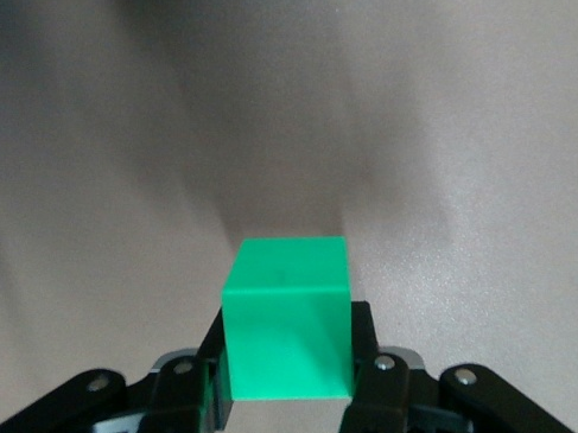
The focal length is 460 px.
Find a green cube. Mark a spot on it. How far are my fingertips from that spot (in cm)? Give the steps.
Where the fingertips would meet: pixel (295, 325), depth ≈ 16.4 cm
Green cube: pixel (287, 295), depth ≈ 12.3 cm
Forward = object depth - fingertip depth = 12.3 - 16.4 = -4.1 cm
Right of the fingertips ≈ 0.1 cm
Down from the fingertips ≈ -2.3 cm
Distance = sqrt(forward^2 + right^2 + down^2) = sqrt((-4.1)^2 + 0.1^2 + (-2.3)^2) = 4.7 cm
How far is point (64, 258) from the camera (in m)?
0.21
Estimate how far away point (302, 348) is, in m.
0.12
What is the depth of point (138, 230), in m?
0.20
